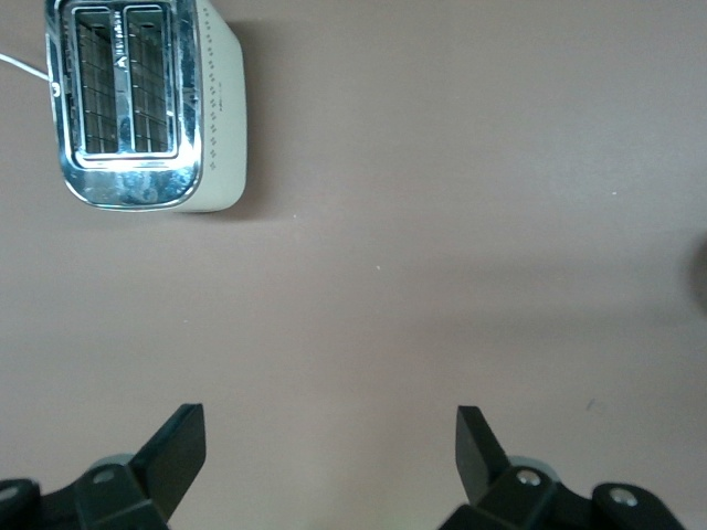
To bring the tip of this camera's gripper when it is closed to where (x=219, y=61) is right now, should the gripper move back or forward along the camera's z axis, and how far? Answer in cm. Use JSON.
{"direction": "forward", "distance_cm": 31.1}

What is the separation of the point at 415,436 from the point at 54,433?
0.561 meters

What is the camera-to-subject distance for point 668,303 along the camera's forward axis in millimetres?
605

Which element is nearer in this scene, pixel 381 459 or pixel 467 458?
pixel 467 458

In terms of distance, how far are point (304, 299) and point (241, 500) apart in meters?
0.337

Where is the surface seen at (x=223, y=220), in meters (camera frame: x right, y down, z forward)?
(-0.191, -0.071, 0.614)

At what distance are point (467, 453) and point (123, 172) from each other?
435 mm

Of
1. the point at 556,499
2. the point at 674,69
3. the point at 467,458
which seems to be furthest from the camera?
the point at 674,69

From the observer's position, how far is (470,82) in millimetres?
580

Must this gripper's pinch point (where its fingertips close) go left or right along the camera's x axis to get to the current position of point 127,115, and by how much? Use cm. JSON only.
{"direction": "left", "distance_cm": 22.7}

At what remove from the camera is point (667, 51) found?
1.860ft

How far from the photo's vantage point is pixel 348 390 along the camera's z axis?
0.637m

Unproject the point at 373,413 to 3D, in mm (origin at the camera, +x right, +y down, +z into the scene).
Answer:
(25, 215, 641)

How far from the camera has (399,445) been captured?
2.116 feet

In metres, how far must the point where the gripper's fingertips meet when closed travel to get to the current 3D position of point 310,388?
0.492

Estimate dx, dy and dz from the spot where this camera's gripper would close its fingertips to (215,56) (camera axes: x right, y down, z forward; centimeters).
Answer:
(-14.4, -29.5, 30.0)

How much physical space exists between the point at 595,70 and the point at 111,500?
0.688 m

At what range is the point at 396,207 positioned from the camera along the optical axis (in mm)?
603

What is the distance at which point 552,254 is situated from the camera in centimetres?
60.3

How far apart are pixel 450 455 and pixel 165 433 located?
0.599 metres

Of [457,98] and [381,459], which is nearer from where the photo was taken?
[457,98]

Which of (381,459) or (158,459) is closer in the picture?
(158,459)

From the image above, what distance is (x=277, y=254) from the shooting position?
61.7 cm

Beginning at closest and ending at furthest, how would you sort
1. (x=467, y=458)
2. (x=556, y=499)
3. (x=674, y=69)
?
1. (x=556, y=499)
2. (x=467, y=458)
3. (x=674, y=69)

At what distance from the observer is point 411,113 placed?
1.927ft

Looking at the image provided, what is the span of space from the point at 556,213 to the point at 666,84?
0.726ft

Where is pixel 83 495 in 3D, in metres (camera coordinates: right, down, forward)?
(-0.066, 0.055, 0.103)
